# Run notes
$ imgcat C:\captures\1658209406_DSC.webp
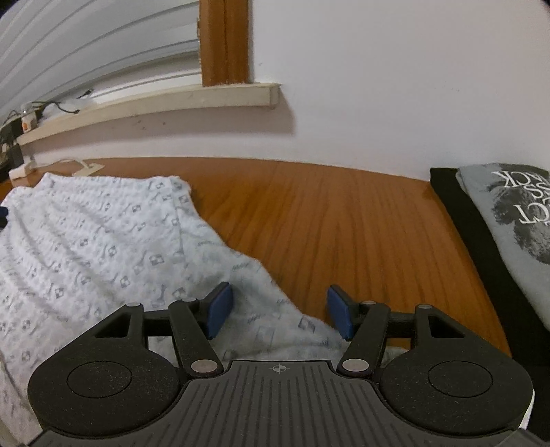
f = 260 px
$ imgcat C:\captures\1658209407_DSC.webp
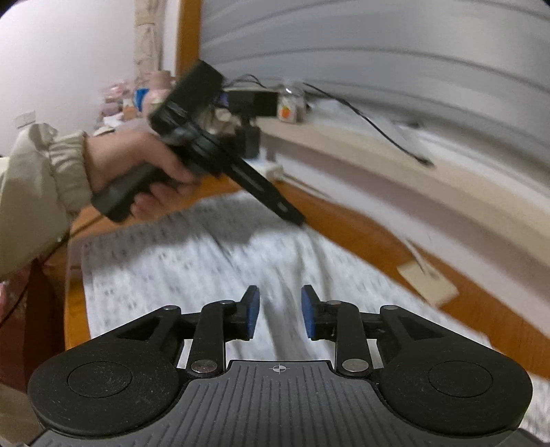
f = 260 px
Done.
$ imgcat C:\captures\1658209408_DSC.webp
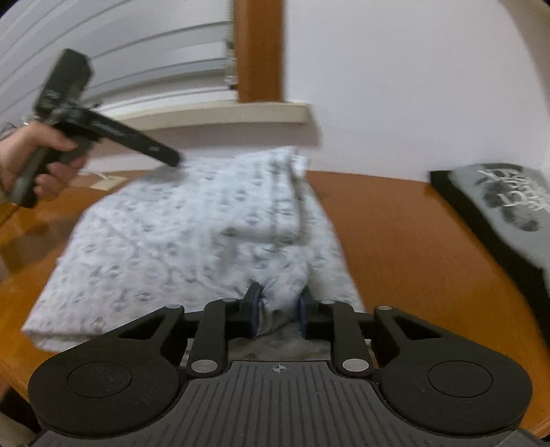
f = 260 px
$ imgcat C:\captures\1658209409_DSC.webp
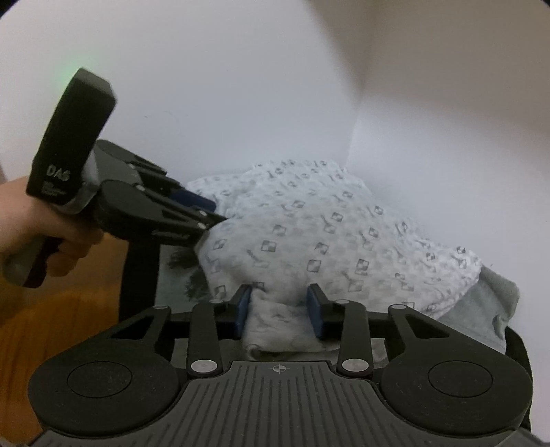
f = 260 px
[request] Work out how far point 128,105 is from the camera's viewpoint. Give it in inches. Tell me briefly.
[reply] I'd estimate 9.0 inches.
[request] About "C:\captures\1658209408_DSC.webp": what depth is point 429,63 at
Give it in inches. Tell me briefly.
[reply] Close to 11.7 inches.
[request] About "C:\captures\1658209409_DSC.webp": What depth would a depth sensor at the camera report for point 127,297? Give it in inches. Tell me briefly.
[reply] Around 7.1 inches.
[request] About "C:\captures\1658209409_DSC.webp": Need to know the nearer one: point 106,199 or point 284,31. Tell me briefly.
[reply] Point 106,199.
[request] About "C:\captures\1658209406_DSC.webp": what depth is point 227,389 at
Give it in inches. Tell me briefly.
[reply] The camera is 1.9 inches from point 227,389.
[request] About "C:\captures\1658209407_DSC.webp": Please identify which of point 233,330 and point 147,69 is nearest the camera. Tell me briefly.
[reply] Point 233,330.
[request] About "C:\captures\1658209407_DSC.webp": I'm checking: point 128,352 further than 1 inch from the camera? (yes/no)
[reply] yes
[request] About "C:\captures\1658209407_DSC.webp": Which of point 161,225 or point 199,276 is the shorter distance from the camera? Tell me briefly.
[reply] Point 199,276 is nearer the lens.
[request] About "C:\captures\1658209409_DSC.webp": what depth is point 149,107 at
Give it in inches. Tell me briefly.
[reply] Its depth is about 9.5 inches.
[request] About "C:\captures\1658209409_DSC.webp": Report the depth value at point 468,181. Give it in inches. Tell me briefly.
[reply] Estimated at 9.2 inches.
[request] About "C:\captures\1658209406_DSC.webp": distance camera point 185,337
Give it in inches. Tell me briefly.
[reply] I'd estimate 2.7 inches.
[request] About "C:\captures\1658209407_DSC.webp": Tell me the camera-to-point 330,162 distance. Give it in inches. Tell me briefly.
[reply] Point 330,162 sits about 16.8 inches away.
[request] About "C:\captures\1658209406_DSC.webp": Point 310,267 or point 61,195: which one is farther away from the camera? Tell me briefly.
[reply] Point 61,195, it's more distant.
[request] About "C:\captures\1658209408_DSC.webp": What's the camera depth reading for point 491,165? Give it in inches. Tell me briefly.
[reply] Its depth is about 13.5 inches.
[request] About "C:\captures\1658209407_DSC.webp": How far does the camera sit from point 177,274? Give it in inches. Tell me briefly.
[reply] It's roughly 9.6 inches from the lens.
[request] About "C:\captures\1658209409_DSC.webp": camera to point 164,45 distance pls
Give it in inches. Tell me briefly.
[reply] It's 8.3 inches away.
